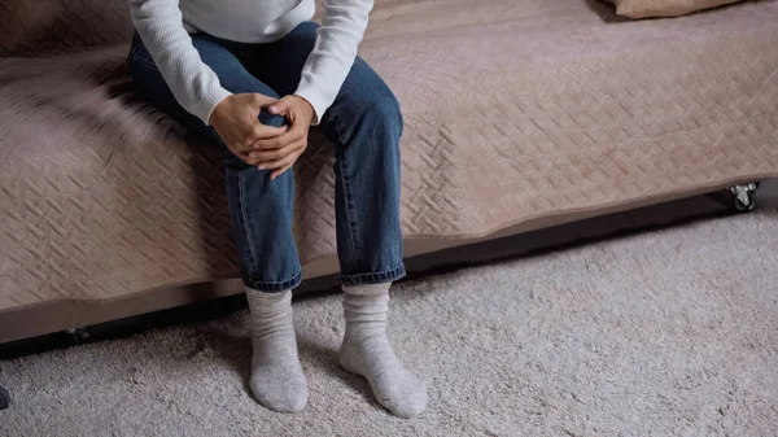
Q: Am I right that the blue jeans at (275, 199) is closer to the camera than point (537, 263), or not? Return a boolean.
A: true
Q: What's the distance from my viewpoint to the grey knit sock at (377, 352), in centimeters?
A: 283.1cm from the camera.
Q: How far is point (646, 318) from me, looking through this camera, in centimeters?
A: 304.8cm from the camera.
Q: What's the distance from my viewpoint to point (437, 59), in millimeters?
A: Maybe 3080mm.
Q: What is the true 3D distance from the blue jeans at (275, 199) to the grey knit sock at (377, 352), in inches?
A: Straight line: 15.7in.
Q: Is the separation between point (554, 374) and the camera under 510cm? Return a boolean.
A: true
